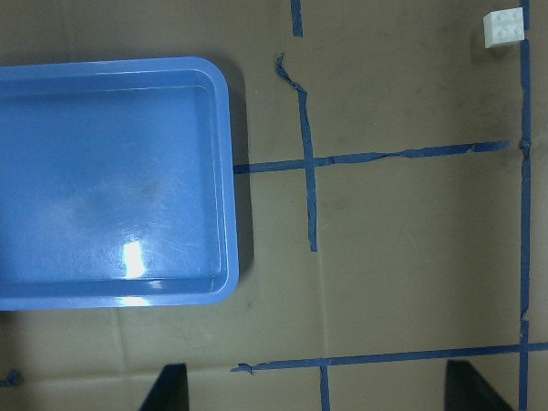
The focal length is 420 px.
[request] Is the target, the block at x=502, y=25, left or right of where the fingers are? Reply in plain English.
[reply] Right, I think.
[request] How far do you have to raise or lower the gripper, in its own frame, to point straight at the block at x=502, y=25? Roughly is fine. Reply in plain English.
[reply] Shift 22 centimetres up.
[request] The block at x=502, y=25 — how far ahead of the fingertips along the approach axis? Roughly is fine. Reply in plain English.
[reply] Roughly 29 centimetres ahead of the tips.
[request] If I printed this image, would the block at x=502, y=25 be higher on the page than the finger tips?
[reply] Yes.
